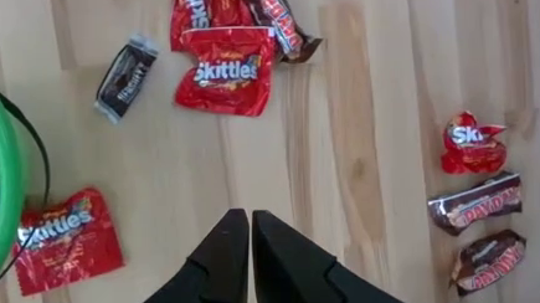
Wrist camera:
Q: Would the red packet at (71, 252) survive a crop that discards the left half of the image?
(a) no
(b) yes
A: a
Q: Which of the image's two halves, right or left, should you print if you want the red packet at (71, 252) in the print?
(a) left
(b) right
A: a
